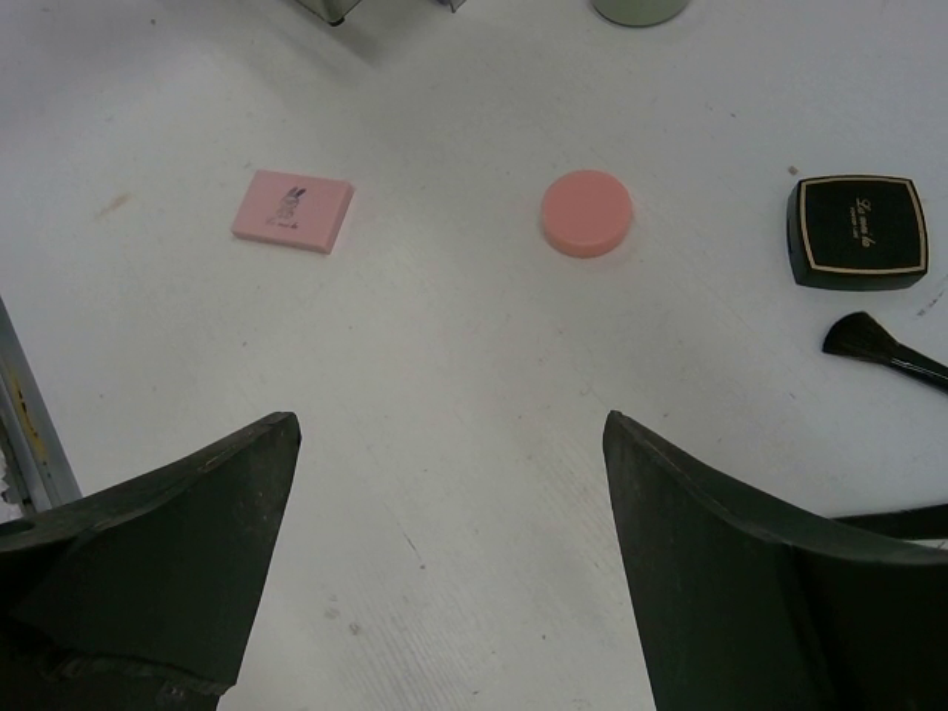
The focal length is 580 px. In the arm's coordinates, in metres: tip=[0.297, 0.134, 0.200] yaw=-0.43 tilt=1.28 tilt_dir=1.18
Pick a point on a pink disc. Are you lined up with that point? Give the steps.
Pink disc: at (587, 206)
Going straight down, the gripper lands at: (504, 519)
Error right in the picture: about 0.055 m
Error up in the picture: about 0.185 m
Picture right, in the arm's axes = (cos(yaw), sin(yaw)) = (cos(-0.43), sin(-0.43)) = (0.909, -0.417)
Picture up, in the arm's axes = (-sin(yaw), cos(yaw)) = (0.417, 0.909)
Move = error right * picture right + error up * picture up = 0.055 * (0.909, -0.417) + 0.185 * (0.417, 0.909) = (0.127, 0.145) m
New position = tip + move = (0.297, 0.134) + (0.127, 0.145) = (0.424, 0.279) m
Distance to move = sqrt(0.127^2 + 0.145^2) = 0.193 m
Lined up (within 0.02 m)? 0.193 >= 0.02, so no
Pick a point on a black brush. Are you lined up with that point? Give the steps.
Black brush: at (856, 339)
Going straight down, the gripper lands at: (504, 519)
Error right in the picture: about 0.196 m
Error up in the picture: about 0.092 m
Picture right, in the arm's axes = (cos(yaw), sin(yaw)) = (cos(-0.43), sin(-0.43)) = (0.909, -0.417)
Picture up, in the arm's axes = (-sin(yaw), cos(yaw)) = (0.417, 0.909)
Move = error right * picture right + error up * picture up = 0.196 * (0.909, -0.417) + 0.092 * (0.417, 0.909) = (0.217, 0.002) m
New position = tip + move = (0.297, 0.134) + (0.217, 0.002) = (0.514, 0.136) m
Distance to move = sqrt(0.217^2 + 0.002^2) = 0.217 m
Lined up (within 0.02 m)? 0.217 >= 0.02, so no
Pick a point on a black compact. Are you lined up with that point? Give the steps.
Black compact: at (856, 237)
Going straight down, the gripper lands at: (504, 519)
Error right in the picture: about 0.202 m
Error up in the picture: about 0.149 m
Picture right, in the arm's axes = (cos(yaw), sin(yaw)) = (cos(-0.43), sin(-0.43)) = (0.909, -0.417)
Picture up, in the arm's axes = (-sin(yaw), cos(yaw)) = (0.417, 0.909)
Move = error right * picture right + error up * picture up = 0.202 * (0.909, -0.417) + 0.149 * (0.417, 0.909) = (0.246, 0.051) m
New position = tip + move = (0.297, 0.134) + (0.246, 0.051) = (0.543, 0.185) m
Distance to move = sqrt(0.246^2 + 0.051^2) = 0.251 m
Lined up (within 0.02 m)? 0.251 >= 0.02, so no
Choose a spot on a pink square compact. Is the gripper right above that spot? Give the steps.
Pink square compact: at (294, 211)
Going straight down, the gripper lands at: (504, 519)
Error right in the picture: about -0.141 m
Error up in the picture: about 0.205 m
Picture right, in the arm's axes = (cos(yaw), sin(yaw)) = (cos(-0.43), sin(-0.43)) = (0.909, -0.417)
Picture up, in the arm's axes = (-sin(yaw), cos(yaw)) = (0.417, 0.909)
Move = error right * picture right + error up * picture up = -0.141 * (0.909, -0.417) + 0.205 * (0.417, 0.909) = (-0.043, 0.245) m
New position = tip + move = (0.297, 0.134) + (-0.043, 0.245) = (0.254, 0.379) m
Distance to move = sqrt((-0.043)^2 + 0.245^2) = 0.249 m
Lined up (within 0.02 m)? 0.249 >= 0.02, so no
